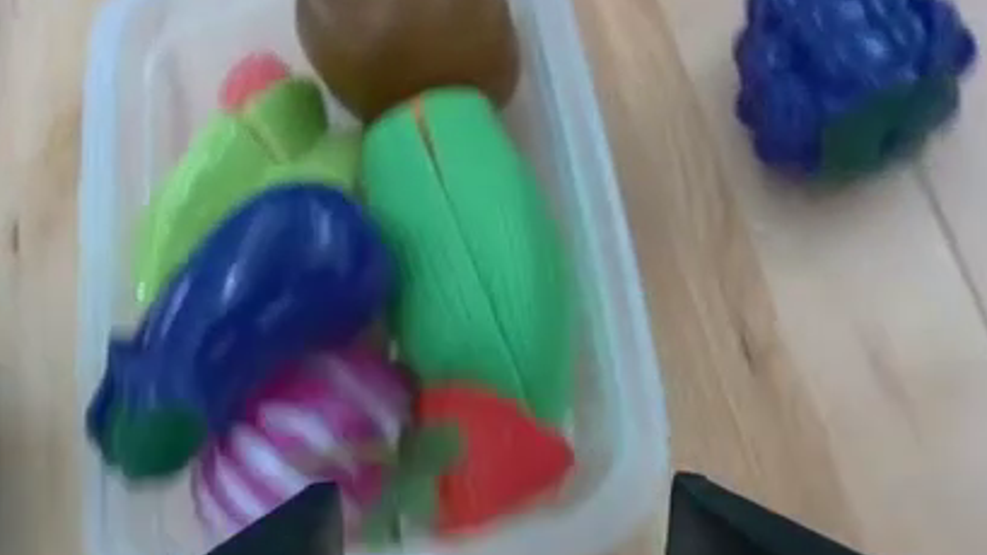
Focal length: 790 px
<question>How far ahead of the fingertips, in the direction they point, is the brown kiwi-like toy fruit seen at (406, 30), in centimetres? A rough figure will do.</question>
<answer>around 10 cm</answer>
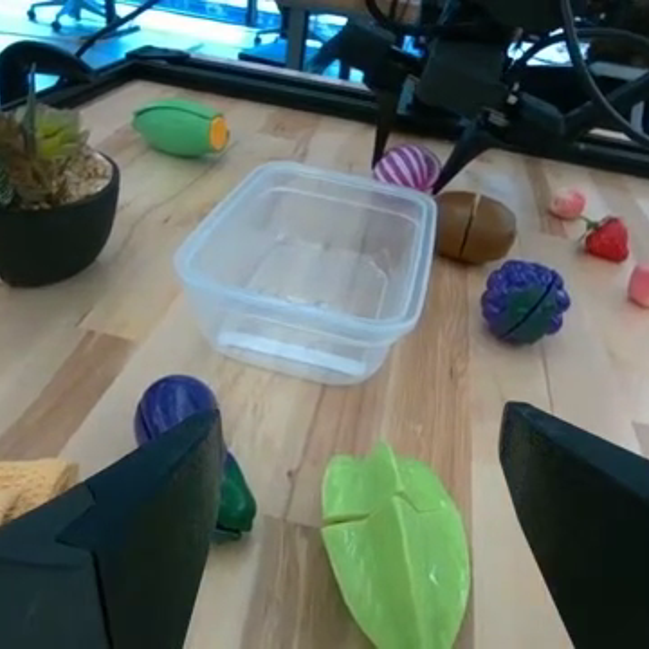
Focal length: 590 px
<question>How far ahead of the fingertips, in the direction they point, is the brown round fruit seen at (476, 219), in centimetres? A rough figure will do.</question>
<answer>around 31 cm</answer>
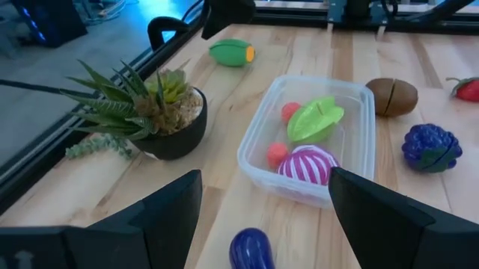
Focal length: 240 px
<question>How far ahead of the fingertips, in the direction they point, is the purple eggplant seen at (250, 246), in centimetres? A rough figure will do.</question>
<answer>around 5 cm</answer>
